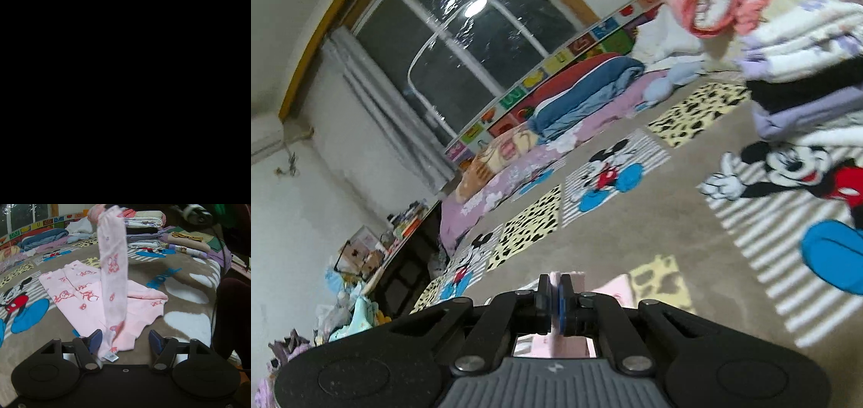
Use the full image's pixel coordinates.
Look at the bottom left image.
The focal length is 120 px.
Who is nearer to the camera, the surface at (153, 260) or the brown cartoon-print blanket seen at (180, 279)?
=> The brown cartoon-print blanket seen at (180, 279).
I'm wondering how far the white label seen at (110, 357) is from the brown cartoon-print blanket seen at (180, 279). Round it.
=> 26 centimetres.
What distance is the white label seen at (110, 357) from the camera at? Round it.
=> 13 centimetres.
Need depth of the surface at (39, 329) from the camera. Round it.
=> 16 centimetres.
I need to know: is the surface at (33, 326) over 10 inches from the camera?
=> No.
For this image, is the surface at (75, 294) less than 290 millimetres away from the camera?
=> Yes.
